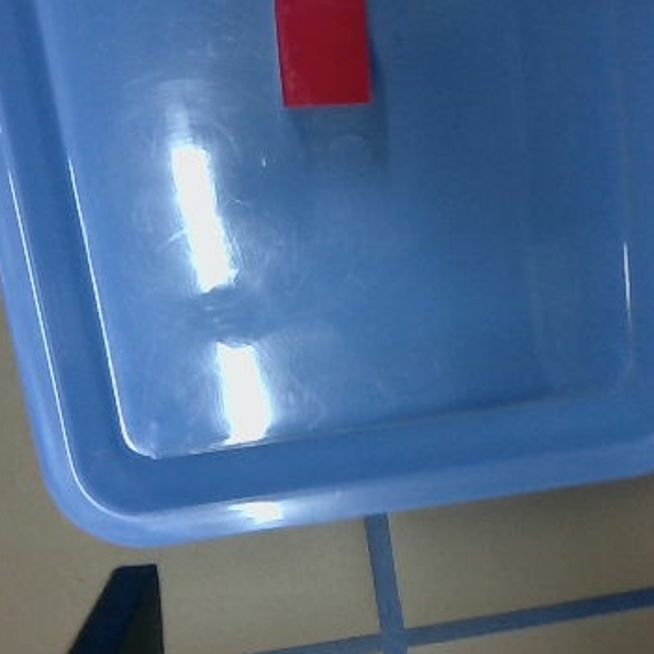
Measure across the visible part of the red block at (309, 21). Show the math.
True size ≈ 3.0 cm
Edge pixels: (278, 24), (365, 18)
Apparent size = √((365 − 278)² + (24 − 18)²) = 87 px
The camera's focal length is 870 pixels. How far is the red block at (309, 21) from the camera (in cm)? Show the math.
Depth = focal length × true size / apparent size = 870 × 3.0 / 87 = 30.0 cm
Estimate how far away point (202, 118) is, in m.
0.328
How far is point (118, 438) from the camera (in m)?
0.350
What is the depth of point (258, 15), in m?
0.321
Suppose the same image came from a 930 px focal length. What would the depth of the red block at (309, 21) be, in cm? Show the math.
Depth = focal length × true size / apparent size = 930 × 3.0 / 87 = 32.1 cm
